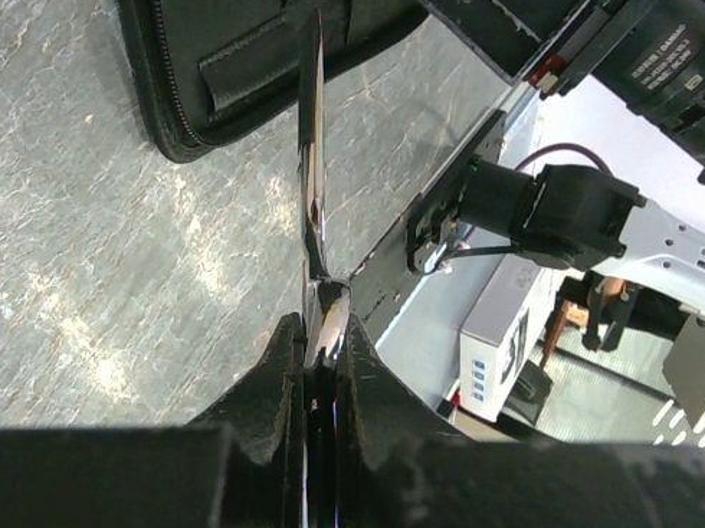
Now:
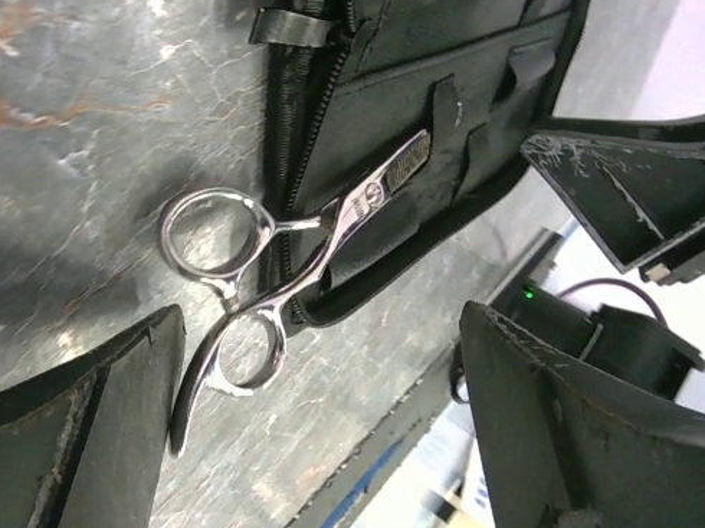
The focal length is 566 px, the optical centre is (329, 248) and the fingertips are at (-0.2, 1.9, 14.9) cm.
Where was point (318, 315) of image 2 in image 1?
[212, 136]
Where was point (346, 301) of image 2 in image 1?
[238, 125]
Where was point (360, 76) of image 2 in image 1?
out of view
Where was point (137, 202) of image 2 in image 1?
out of view
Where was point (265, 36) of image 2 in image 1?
out of view
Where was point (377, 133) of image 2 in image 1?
out of view
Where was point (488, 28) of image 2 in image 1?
out of view
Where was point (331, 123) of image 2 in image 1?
out of view
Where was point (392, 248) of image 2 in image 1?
[274, 77]
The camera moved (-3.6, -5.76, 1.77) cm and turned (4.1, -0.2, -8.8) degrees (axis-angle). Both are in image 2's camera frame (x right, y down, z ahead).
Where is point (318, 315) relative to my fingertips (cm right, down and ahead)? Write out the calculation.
Match in image 1: (212, 136)
Lens distortion: small
Corrected for the turn = (212, 136) rotated by (-4.1, 0.2, 8.8) degrees = (231, 161)
Disparity in y = 161 - 315 = -154 px
Pixels from centre = 161 - 248 = -87 px
Depth = (focal length * move down - pixels from centre * move ahead) / disparity = (566 * (-5.76) - (-87) * 1.77) / (-154) = (-3260.16 - (-153.99)) / (-154) = -3106.17 / (-154) = 20.2 cm
Right of the camera = (x - centre x) * depth / focal length = (318 - 329) * 20.2 / 566 = -0.4 cm
Down from the camera = (y - centre y) * depth / focal length = (315 - 248) * 20.2 / 566 = 2.4 cm
From the fingertips = (right, down, depth) - fingertips = (-0.4, 2.4, 20.2) - (-0.2, 1.9, 14.9) = (-0.2, 0.5, 5.3) cm
If I closed now, would that point be between the fingertips? no
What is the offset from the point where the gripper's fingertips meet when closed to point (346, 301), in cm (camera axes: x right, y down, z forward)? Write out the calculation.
Match in image 1: (238, 125)
Lens distortion: small
Corrected for the turn = (238, 125) rotated by (-4.1, 0.2, 8.8) degrees = (258, 155)
Disparity in y = 155 - 301 = -146 px
Pixels from centre = 155 - 248 = -93 px
Depth = (focal length * move down - pixels from centre * move ahead) / disparity = (566 * (-5.76) - (-93) * 1.77) / (-146) = (-3260.16 - (-164.61)) / (-146) = -3095.55 / (-146) = 21.2 cm
Right of the camera = (x - centre x) * depth / focal length = (346 - 329) * 21.2 / 566 = 0.6 cm
Down from the camera = (y - centre y) * depth / focal length = (301 - 248) * 21.2 / 566 = 2.0 cm
From the fingertips = (right, down, depth) - fingertips = (0.6, 2.0, 21.2) - (-0.2, 1.9, 14.9) = (0.8, 0.1, 6.3) cm
If I closed now, would that point be between the fingertips? no
